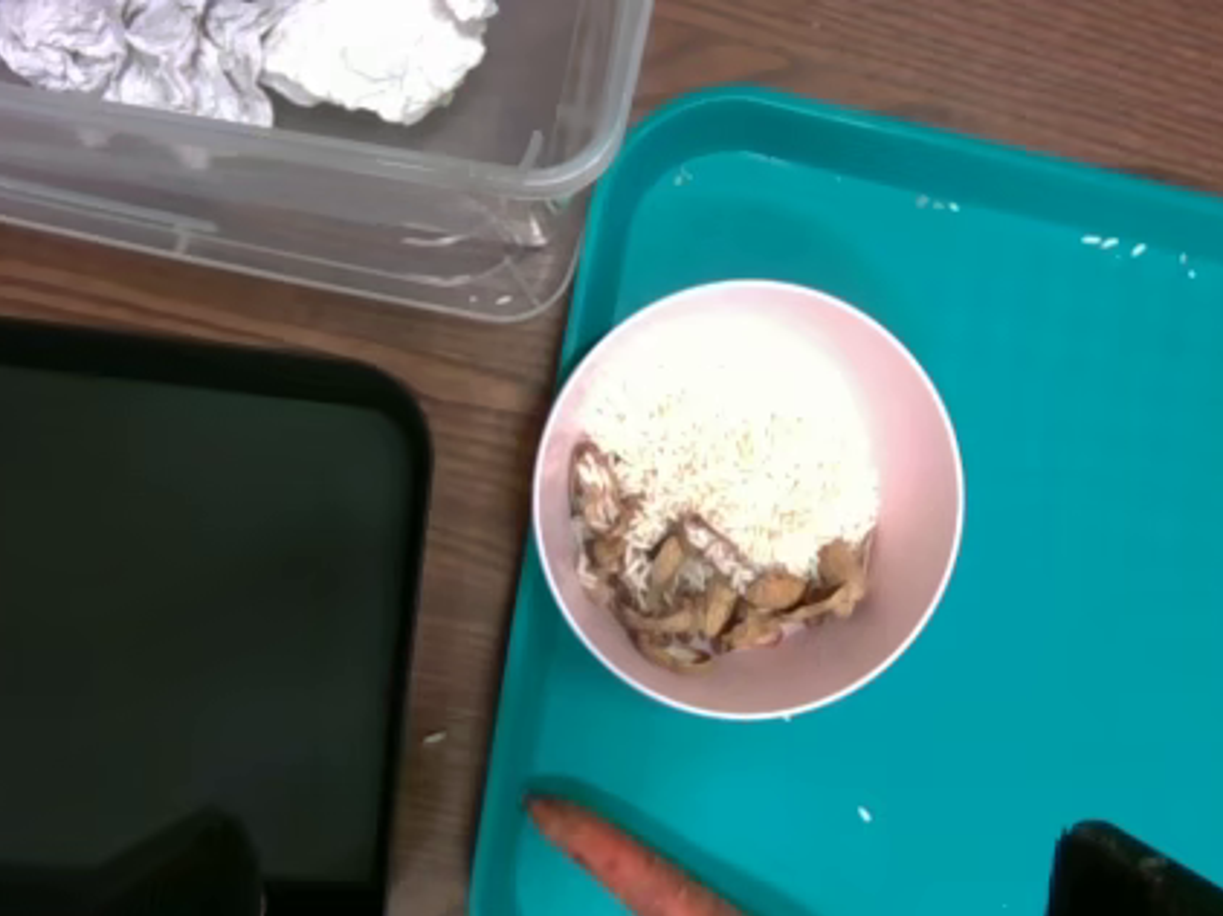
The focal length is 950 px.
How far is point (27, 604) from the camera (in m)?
0.276
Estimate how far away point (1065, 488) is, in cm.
31.9
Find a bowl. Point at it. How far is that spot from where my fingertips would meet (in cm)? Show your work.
Where the fingertips would meet: at (649, 858), depth ≈ 9.5 cm
Bowl: at (786, 679), depth ≈ 27.4 cm
Forward = object depth - fingertip depth = 27.4 - 9.5 = 17.9 cm
Right of the fingertips ≈ 3.8 cm
Down from the fingertips ≈ 1.1 cm
Total distance = √(forward² + right² + down²) = √(17.9² + 3.8² + 1.1²) = 18.3 cm
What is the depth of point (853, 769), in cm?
31.3
